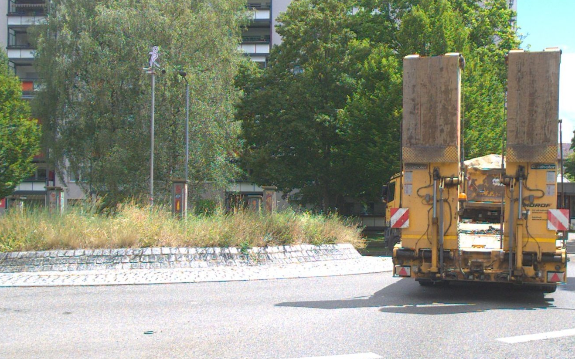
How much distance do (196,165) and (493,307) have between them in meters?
33.1

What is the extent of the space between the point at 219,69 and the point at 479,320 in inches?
1318

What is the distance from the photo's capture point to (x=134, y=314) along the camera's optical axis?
29.9ft

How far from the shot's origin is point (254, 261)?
15.0 m

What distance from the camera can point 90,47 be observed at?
40.0 meters

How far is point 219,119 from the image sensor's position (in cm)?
4379

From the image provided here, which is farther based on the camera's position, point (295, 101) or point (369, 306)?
point (295, 101)

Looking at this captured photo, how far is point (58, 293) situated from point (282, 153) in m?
26.2

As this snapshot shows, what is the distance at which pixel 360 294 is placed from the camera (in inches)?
425

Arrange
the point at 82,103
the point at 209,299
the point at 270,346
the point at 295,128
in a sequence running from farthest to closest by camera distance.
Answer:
the point at 82,103 → the point at 295,128 → the point at 209,299 → the point at 270,346

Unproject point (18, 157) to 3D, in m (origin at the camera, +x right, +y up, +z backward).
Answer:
(-11.96, 0.91, -32.16)

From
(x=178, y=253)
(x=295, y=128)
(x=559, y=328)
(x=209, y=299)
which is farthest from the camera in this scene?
(x=295, y=128)

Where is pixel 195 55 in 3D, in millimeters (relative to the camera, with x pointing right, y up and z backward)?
(-5069, 6536, -39566)

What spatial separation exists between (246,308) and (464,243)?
343 cm

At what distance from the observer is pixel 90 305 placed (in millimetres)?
10003

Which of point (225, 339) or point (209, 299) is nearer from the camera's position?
point (225, 339)

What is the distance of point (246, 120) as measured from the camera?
1483 inches

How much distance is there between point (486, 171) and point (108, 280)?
39.8ft

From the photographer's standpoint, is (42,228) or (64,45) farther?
(64,45)

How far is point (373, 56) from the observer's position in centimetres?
3203

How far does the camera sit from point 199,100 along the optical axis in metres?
40.0

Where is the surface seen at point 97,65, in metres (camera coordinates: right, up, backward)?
(-10.03, 5.75, -38.08)

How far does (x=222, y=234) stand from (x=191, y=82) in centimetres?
2339
